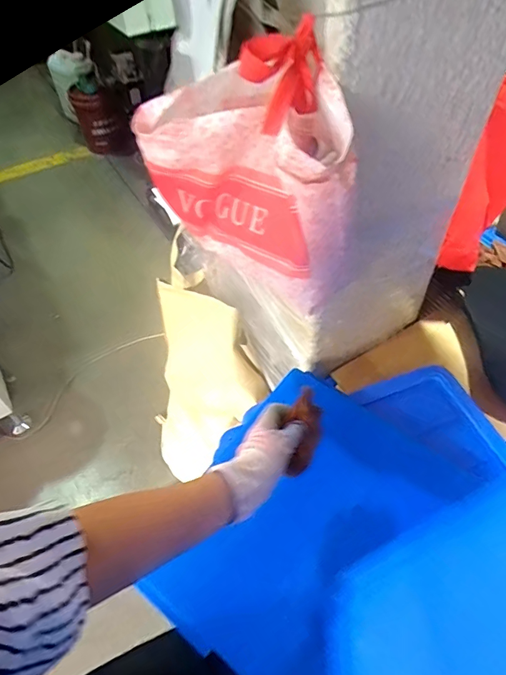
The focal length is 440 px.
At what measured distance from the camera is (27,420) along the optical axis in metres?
1.594

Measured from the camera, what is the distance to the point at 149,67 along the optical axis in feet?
7.306

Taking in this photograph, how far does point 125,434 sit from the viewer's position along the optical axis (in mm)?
1579

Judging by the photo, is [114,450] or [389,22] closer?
[389,22]

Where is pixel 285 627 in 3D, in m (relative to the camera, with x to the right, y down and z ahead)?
(0.045, 0.408, 0.618)

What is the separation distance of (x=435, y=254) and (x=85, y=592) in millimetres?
789

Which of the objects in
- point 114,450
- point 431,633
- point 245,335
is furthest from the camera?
point 114,450

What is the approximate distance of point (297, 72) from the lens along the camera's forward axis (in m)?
0.486

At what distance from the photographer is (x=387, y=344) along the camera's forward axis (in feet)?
3.184

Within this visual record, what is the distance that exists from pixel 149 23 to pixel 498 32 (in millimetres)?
1644

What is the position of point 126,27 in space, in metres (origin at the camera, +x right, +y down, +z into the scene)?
(-0.462, -1.129, 1.600)

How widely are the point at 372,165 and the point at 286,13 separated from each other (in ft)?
1.191

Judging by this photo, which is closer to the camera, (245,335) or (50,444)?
(245,335)

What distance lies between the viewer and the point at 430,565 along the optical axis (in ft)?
1.647

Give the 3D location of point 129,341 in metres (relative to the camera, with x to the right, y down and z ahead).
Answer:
(-0.523, 0.017, 1.857)

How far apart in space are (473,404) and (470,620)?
480 mm

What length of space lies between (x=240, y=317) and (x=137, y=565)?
69.8cm

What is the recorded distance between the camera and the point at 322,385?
863mm

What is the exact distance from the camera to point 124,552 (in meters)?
0.413

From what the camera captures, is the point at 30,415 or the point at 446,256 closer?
the point at 446,256

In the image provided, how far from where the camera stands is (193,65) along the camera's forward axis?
68.2 centimetres

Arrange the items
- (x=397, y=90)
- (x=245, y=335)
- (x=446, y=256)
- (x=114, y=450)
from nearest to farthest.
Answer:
(x=397, y=90) < (x=446, y=256) < (x=245, y=335) < (x=114, y=450)

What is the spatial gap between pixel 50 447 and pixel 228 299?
41.44 inches
